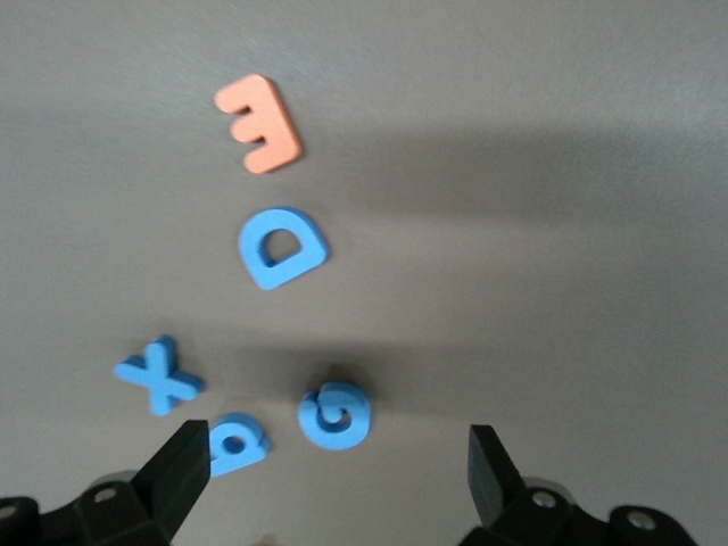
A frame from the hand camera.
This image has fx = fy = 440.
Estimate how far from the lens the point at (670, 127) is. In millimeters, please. 157mm
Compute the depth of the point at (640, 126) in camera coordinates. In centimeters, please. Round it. 16cm
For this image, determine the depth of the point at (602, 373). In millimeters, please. 190mm
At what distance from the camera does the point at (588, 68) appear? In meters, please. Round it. 0.15m
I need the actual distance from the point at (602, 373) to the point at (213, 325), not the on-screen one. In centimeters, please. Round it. 17cm
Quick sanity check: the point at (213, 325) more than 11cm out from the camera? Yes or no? yes
